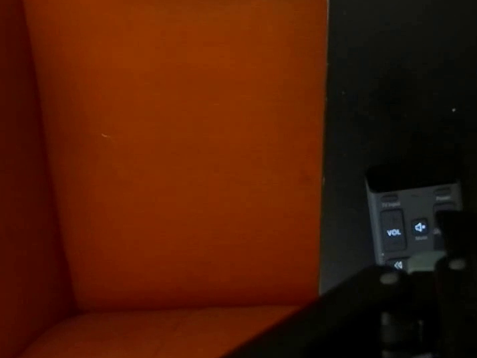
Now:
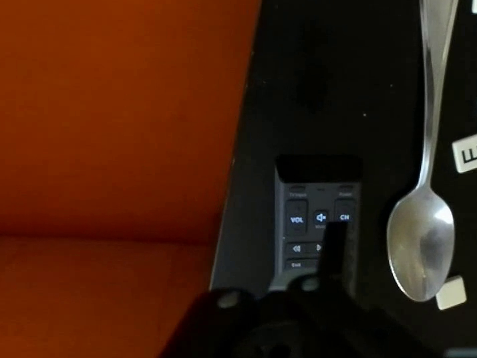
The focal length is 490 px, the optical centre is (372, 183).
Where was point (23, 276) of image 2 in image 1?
[183, 342]
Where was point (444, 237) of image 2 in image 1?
out of view
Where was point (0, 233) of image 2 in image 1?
[164, 306]
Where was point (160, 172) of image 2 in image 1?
[291, 233]
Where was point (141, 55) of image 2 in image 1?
[264, 127]
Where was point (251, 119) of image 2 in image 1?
[335, 134]
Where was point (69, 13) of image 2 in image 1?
[202, 101]
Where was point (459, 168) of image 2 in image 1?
out of view
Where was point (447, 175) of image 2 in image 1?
out of view
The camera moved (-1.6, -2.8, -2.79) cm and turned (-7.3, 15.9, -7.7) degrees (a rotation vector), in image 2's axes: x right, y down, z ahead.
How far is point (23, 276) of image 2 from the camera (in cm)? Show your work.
In image 1: (183, 342)
Lens distortion: small
Corrected for the turn = (183, 342) rotated by (7.3, -15.9, 7.7) degrees = (-7, 256)
Shift in x = -7 − 23 = -30 px
Pixels from centre = -7 − 372 = -379 px
Depth = (focal length × move right − pixels from centre × move ahead) ÷ shift = (490 × (-1.6) − (-379) × (-2.79)) ÷ (-30) = (-784 − 1057.41) ÷ (-30) = -1841.41 ÷ (-30) = 61.4 cm
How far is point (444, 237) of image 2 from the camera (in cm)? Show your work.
In image 1: out of view, so can't triangulate
Estimated depth ≈ 28.7 cm
